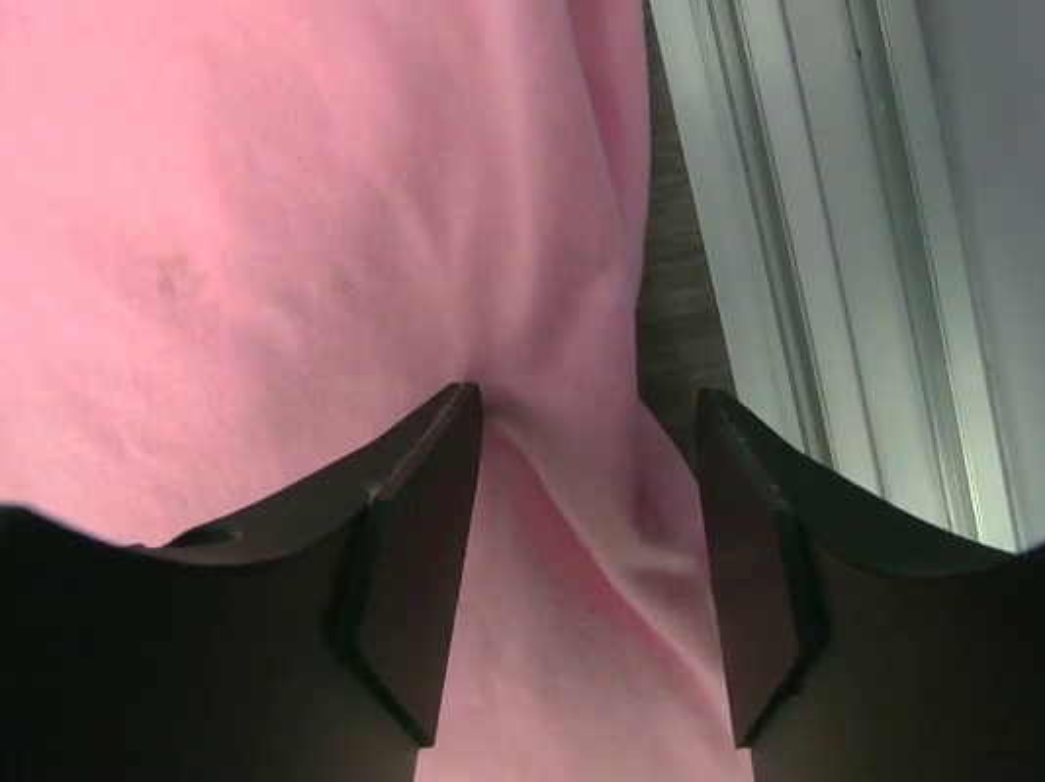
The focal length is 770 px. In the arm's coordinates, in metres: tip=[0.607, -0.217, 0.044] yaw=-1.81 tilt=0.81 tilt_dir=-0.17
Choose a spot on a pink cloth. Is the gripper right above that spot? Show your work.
Pink cloth: pixel (310, 98)
Going straight down, the gripper lands at: (583, 404)
Error right in the picture: about -0.049 m
Error up in the picture: about 0.057 m
Picture right, in the arm's axes = (cos(yaw), sin(yaw)) = (cos(-1.81), sin(-1.81)) = (-0.237, -0.972)
Picture up, in the arm's axes = (-sin(yaw), cos(yaw)) = (0.972, -0.237)
Move = error right * picture right + error up * picture up = -0.049 * (-0.237, -0.972) + 0.057 * (0.972, -0.237) = (0.067, 0.034) m
Target = tip + move = (0.607, -0.217) + (0.067, 0.034) = (0.674, -0.183) m
Length of the move = sqrt(0.067^2 + 0.034^2) = 0.075 m
Lined up (within 0.02 m)? 0.075 >= 0.02, so no
